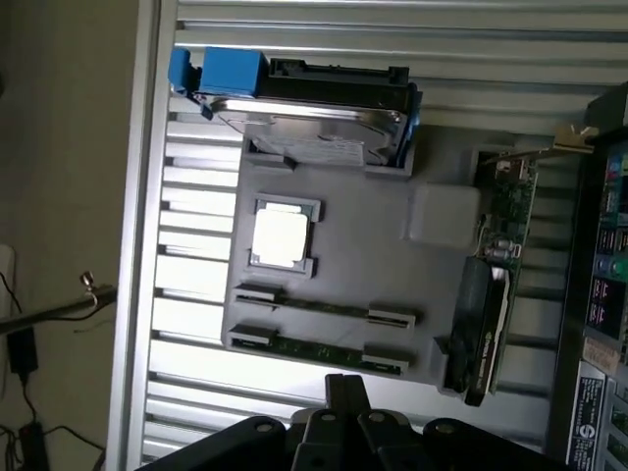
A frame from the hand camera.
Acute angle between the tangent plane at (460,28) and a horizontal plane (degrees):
0
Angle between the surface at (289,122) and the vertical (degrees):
3
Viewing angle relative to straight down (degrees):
8
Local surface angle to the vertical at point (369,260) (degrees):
89
